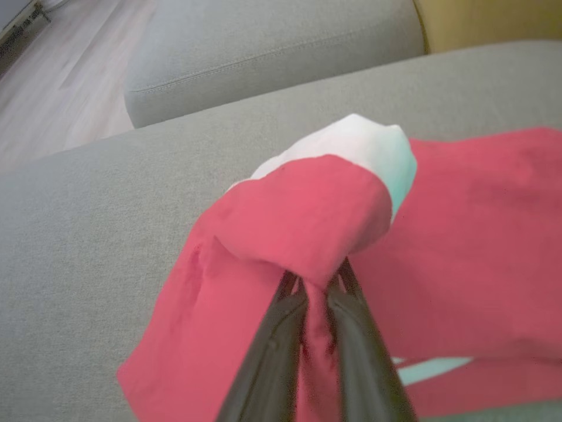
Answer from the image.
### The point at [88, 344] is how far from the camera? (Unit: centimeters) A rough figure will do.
about 23 cm

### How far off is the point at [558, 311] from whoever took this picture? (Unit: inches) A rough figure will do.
about 5 in

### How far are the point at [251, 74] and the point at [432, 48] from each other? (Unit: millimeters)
about 297 mm

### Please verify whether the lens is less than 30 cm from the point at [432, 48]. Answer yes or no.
no

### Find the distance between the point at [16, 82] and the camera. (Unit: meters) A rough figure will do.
about 1.93 m

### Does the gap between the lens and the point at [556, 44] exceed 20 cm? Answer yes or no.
yes

